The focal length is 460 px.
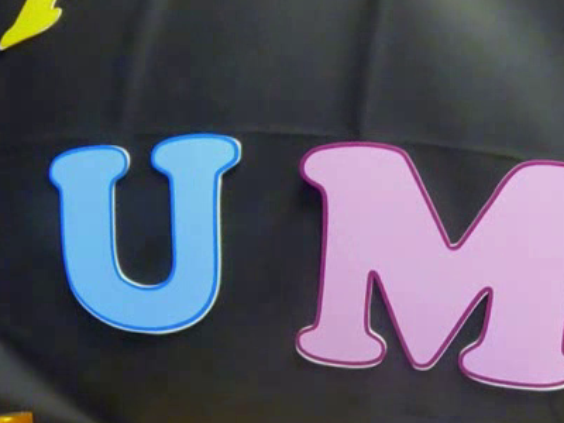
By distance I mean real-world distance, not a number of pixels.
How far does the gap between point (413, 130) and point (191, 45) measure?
1.016 ft

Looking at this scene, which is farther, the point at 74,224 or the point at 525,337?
the point at 74,224

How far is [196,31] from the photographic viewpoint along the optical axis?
54.6cm

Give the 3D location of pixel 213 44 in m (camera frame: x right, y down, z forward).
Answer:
(-0.095, -0.247, 0.543)

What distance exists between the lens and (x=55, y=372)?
703mm

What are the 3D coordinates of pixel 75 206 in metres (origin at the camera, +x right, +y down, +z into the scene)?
(-0.306, -0.026, 0.625)

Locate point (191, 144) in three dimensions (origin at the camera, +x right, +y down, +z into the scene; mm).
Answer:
(-115, -99, 557)

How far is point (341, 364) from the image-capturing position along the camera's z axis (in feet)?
1.700

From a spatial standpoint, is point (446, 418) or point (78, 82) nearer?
point (446, 418)

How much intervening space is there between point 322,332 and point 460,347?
6.61 inches

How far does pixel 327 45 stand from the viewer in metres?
0.491

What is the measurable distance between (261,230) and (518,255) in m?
0.296

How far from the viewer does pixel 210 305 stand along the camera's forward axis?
570mm

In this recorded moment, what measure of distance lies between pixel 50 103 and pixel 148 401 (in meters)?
0.554

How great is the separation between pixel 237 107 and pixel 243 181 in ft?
0.339

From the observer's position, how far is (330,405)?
0.531 m

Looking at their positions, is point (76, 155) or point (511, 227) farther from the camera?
point (76, 155)

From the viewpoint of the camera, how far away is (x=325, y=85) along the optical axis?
49.8cm

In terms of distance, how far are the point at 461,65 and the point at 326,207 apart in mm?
234

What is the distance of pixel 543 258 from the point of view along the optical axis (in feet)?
1.369

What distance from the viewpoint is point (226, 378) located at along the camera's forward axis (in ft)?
1.915
